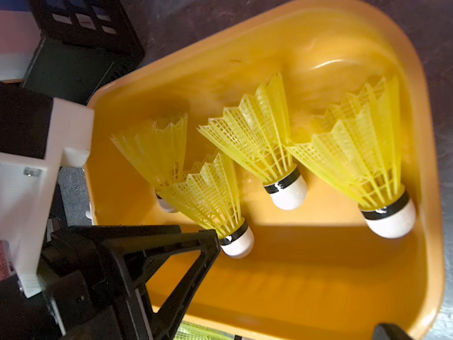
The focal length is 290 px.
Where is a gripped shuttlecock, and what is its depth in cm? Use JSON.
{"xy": [249, 132], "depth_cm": 17.3}
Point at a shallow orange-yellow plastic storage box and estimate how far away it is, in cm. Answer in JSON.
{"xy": [325, 279], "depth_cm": 20.5}
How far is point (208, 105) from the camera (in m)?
0.24
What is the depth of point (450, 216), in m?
0.17
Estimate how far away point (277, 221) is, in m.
0.23
